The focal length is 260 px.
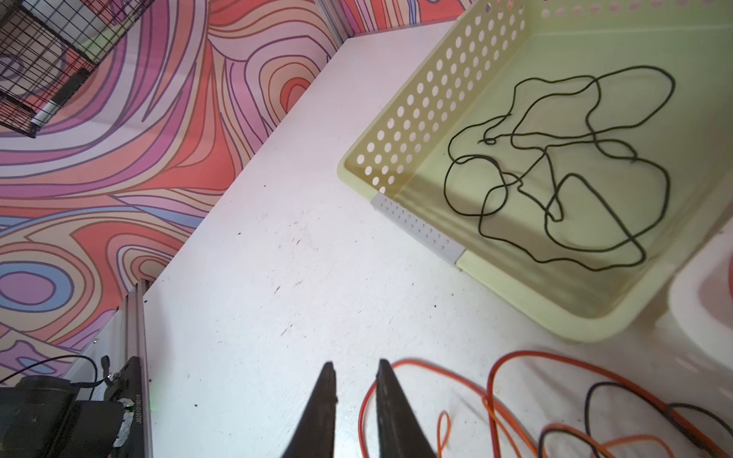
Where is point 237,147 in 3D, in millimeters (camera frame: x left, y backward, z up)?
(270, -607, 177)

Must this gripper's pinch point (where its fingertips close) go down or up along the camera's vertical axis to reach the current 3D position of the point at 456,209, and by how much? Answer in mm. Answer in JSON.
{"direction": "up", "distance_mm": 67}

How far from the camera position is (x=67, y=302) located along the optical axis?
1.708ft

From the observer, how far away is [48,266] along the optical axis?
0.485 metres

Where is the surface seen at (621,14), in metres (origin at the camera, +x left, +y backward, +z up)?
(-0.249, -0.237, 0.184)

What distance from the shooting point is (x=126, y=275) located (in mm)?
568

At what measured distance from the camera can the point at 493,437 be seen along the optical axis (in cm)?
16.3

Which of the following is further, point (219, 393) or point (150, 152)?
point (150, 152)

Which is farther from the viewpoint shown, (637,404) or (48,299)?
(48,299)

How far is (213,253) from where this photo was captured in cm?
46.3

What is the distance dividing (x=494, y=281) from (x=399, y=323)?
11.8cm

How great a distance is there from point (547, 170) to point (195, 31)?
2.036 feet

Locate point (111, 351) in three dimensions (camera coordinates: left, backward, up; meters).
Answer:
(0.456, -0.486, -0.220)

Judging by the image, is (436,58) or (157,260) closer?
(436,58)

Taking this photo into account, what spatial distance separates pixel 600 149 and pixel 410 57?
319 millimetres

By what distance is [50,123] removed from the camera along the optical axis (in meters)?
0.427

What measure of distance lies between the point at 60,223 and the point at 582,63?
80.9 centimetres

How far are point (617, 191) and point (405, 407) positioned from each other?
22.5 centimetres

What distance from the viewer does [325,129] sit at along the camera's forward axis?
1.511ft

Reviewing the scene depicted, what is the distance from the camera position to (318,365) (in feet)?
0.824

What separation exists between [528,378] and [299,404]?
192mm

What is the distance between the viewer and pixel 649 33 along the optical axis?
0.750 feet

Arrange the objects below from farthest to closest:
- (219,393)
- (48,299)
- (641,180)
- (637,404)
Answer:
(48,299), (219,393), (641,180), (637,404)

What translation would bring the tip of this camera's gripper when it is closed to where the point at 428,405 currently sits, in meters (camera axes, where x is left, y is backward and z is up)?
(-0.057, -0.094, -0.072)

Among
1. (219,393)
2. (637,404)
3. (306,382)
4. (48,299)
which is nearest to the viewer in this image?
(637,404)

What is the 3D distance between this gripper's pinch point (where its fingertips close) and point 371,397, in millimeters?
143

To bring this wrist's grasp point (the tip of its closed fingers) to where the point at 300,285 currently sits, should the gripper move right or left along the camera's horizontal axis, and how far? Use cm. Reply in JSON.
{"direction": "left", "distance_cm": 6.1}
